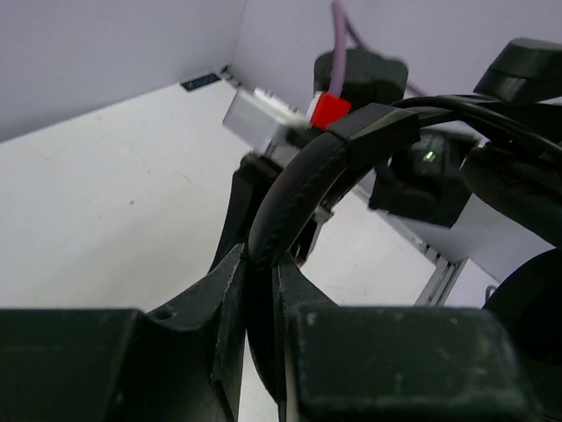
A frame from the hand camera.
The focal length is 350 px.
Tell me how far into the scene point column 144, row 34 sits, measured from the camera.
A: 38.4 centimetres B: 23.0 centimetres C: 64.0 centimetres
Answer: C
Tell me: point column 216, row 331 or point column 242, row 52, which is nearer the camera?
A: point column 216, row 331 B: point column 242, row 52
Answer: A
How far off is point column 36, row 298 from point column 144, row 34?
A: 6.1 centimetres B: 49.1 centimetres C: 12.2 centimetres D: 24.5 centimetres
Answer: B
camera to point column 208, row 153 distance pls
A: 70.2 centimetres B: 24.4 centimetres C: 34.7 centimetres D: 49.3 centimetres
Answer: A
Could you estimate how far point column 424, row 339 is from the camera?
A: 2.2 centimetres B: 3.4 centimetres
Answer: B
Depth estimate for point column 36, row 298, please.
A: 29.4 centimetres B: 18.5 centimetres C: 46.6 centimetres
Answer: C
What's the distance to point column 414, row 45 from the camera position?
A: 61.0 centimetres B: 102.2 centimetres C: 36.3 centimetres
Answer: A
